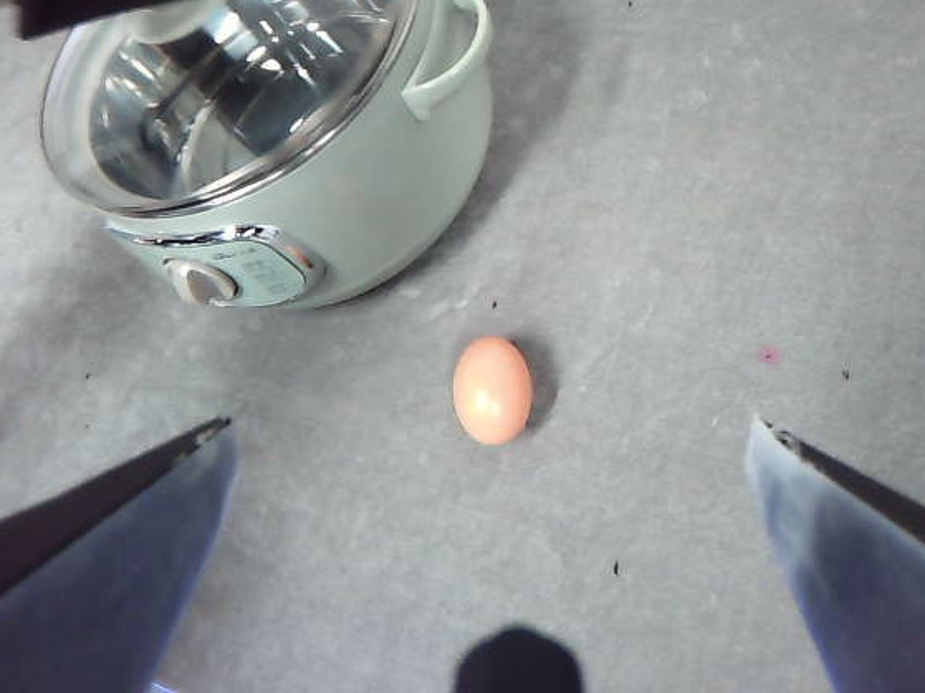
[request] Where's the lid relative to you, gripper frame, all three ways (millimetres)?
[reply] left by 209 millimetres, then up by 13 millimetres, then forward by 380 millimetres
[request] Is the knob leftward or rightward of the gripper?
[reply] left
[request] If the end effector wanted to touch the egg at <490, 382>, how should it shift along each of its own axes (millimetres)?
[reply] left by 9 millimetres, then down by 110 millimetres, then forward by 227 millimetres
